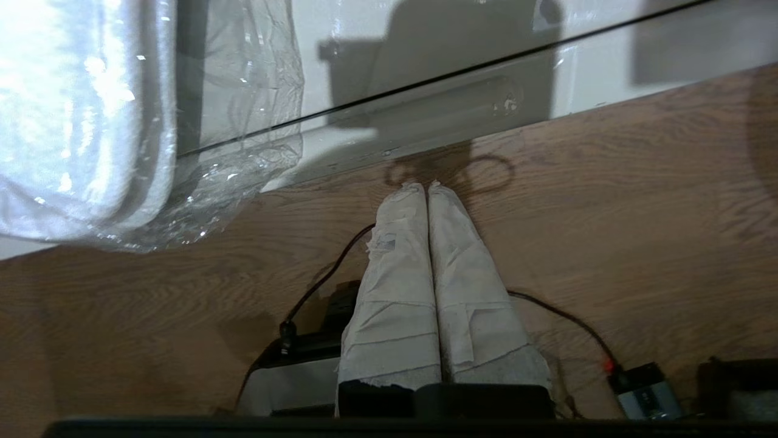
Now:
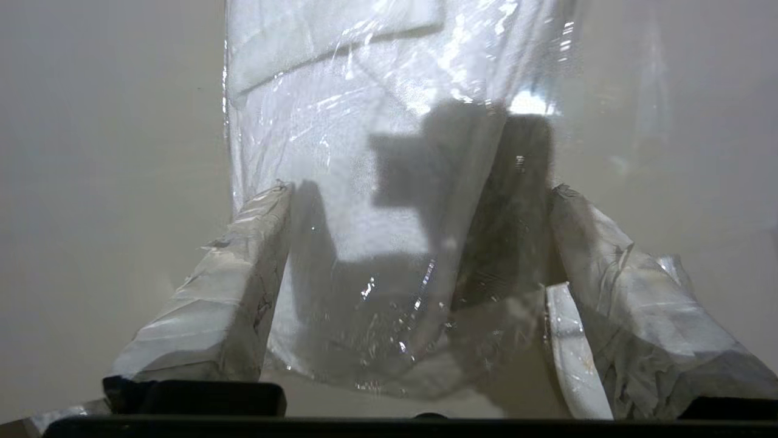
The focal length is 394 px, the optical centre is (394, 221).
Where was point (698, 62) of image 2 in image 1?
out of view
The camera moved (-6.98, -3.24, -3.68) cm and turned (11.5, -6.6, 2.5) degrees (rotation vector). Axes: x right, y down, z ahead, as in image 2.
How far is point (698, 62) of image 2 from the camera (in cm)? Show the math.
Match in image 1: out of view, so can't triangulate
Depth by eye ≈ 30.3 cm
